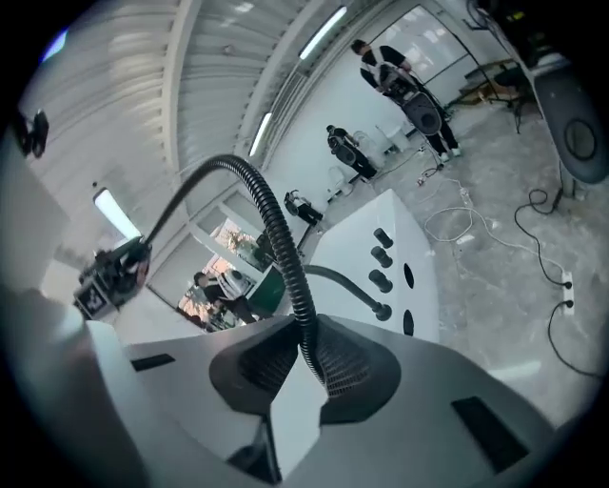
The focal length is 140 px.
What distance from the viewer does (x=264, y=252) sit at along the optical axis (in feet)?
12.05

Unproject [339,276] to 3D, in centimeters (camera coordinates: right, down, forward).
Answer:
(7.2, 7.2, 32.3)

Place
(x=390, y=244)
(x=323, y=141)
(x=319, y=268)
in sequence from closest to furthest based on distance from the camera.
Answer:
(x=319, y=268) → (x=390, y=244) → (x=323, y=141)

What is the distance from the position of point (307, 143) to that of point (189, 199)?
128.48 inches

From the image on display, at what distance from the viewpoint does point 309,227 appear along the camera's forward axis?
15.452ft

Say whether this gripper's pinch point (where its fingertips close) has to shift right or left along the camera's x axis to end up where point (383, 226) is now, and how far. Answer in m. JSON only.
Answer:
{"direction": "right", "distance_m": 0.381}

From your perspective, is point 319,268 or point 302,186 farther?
point 302,186

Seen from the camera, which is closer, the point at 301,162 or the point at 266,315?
the point at 266,315

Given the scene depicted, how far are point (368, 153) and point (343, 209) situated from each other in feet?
4.49

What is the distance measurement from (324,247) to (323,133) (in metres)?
3.52

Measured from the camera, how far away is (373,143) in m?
2.66

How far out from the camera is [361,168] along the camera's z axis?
2698 millimetres

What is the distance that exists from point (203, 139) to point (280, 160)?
2710 millimetres

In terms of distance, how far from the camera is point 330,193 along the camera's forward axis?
4.46 metres

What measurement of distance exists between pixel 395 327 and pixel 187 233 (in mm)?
3881

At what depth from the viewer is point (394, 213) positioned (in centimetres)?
63.4

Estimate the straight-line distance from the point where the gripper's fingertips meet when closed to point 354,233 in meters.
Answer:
0.87

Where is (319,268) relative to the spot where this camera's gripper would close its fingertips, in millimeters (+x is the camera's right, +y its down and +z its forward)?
(33, 0, 224)

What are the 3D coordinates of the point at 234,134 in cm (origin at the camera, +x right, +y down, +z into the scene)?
(-151.3, -228.5, 232.8)

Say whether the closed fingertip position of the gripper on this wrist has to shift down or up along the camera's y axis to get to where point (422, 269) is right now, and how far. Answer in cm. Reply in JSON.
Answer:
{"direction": "down", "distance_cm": 6.9}

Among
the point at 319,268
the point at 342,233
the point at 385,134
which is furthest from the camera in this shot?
the point at 385,134

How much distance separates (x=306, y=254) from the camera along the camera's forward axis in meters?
3.31

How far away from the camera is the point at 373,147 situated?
2627mm

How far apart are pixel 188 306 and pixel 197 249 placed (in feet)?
4.20

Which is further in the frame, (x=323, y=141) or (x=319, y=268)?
(x=323, y=141)

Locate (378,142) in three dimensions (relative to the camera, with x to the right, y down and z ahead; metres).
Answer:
(1.711, -2.515, 2.842)

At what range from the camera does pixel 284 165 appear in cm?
419.0
